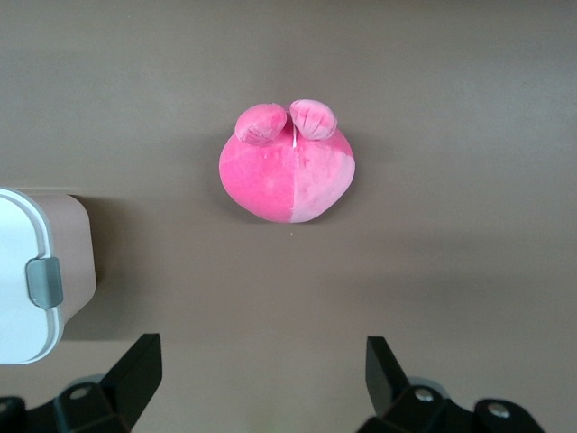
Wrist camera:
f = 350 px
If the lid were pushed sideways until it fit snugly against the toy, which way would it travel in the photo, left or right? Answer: Right.
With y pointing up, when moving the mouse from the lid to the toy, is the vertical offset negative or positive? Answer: Positive.
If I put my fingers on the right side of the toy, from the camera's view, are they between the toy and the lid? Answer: No.
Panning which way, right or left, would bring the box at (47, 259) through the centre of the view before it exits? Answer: Left.
